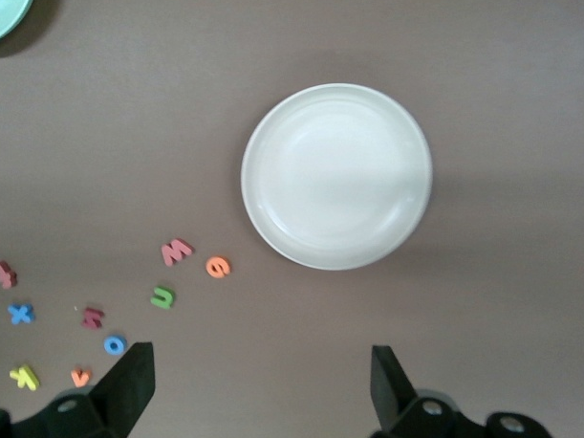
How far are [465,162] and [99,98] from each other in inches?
15.98

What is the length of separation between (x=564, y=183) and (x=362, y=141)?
23.5 centimetres

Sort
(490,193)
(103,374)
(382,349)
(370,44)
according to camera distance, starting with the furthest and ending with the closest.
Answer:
(103,374) > (490,193) > (370,44) > (382,349)

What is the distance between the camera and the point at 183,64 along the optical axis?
0.385 meters

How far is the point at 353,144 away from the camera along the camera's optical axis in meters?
0.399

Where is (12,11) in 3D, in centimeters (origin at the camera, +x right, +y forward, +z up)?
(-27.5, 36.0, 20.4)

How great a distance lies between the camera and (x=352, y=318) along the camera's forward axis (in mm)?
462

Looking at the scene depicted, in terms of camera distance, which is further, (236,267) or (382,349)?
(236,267)

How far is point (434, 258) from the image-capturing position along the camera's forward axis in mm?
439

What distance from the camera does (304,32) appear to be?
0.376 meters

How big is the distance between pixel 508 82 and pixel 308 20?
220 mm

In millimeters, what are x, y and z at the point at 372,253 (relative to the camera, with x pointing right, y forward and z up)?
(91, 419, -39)

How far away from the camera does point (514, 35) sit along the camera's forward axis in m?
0.375

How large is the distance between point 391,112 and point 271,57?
0.136m

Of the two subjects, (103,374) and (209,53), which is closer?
(209,53)

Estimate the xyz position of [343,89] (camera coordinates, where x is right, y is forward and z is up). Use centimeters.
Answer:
(5.1, 36.9, 12.9)

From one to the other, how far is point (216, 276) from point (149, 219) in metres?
0.103

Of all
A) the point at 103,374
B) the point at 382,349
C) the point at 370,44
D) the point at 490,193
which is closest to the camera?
the point at 382,349

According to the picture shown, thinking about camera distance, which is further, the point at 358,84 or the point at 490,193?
the point at 490,193

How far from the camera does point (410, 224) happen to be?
405mm

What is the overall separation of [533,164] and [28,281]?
0.614 m

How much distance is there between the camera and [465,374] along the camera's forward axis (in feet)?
1.579

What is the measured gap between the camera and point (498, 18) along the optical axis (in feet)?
1.216
